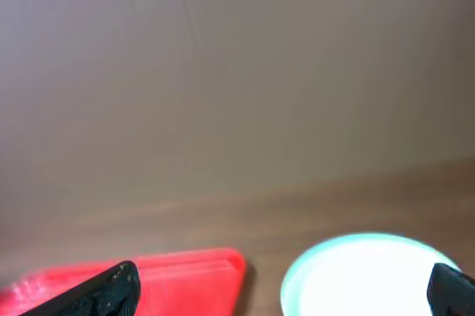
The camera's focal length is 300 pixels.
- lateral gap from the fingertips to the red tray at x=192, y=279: 13.0 cm left
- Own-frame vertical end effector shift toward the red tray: down
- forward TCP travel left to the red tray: 24.3 cm
